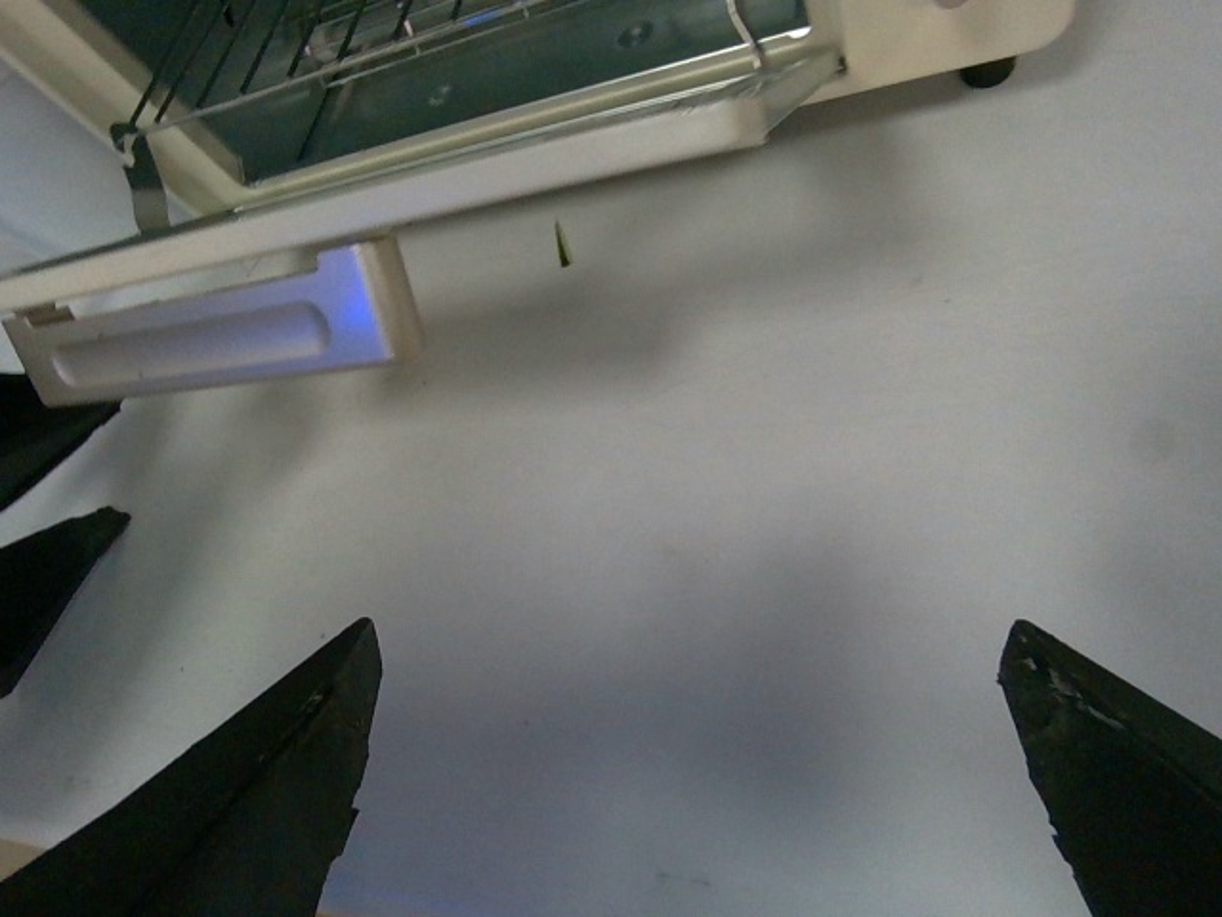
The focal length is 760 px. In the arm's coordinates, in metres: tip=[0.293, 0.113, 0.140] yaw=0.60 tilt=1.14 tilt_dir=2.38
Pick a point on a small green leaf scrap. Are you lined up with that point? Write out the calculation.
Small green leaf scrap: pixel (564, 249)
Where the gripper would land if lowered straight down: (827, 783)
Gap right in the picture ≈ -0.074 m
Gap up in the picture ≈ 0.206 m
Picture right, in the arm's axes = (cos(yaw), sin(yaw)) = (cos(0.60), sin(0.60)) = (0.825, 0.565)
Picture up, in the arm's axes = (-sin(yaw), cos(yaw)) = (-0.565, 0.825)
Move = gap right × picture right + gap up × picture up = -0.074 × (0.825, 0.565) + 0.206 × (-0.565, 0.825) = (-0.177, 0.128) m
Target = tip + move = (0.293, 0.113) + (-0.177, 0.128) = (0.116, 0.241) m
Distance to move = √((-0.177)² + 0.128²) = 0.218 m
Lined up (within 0.02 m)? 0.218 ≥ 0.02, so no
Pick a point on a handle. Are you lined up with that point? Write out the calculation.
Handle: pixel (230, 346)
Where the gripper would land if lowered straight down: (827, 783)
Gap right in the picture ≈ -0.125 m
Gap up in the picture ≈ 0.100 m
Picture right, in the arm's axes = (cos(yaw), sin(yaw)) = (cos(0.60), sin(0.60)) = (0.825, 0.565)
Picture up, in the arm's axes = (-sin(yaw), cos(yaw)) = (-0.565, 0.825)
Move = gap right × picture right + gap up × picture up = -0.125 × (0.825, 0.565) + 0.100 × (-0.565, 0.825) = (-0.160, 0.012) m
Target = tip + move = (0.293, 0.113) + (-0.160, 0.012) = (0.133, 0.125) m
Distance to move = √((-0.160)² + 0.012²) = 0.160 m
Lined up (within 0.02 m)? 0.160 ≥ 0.02, so no
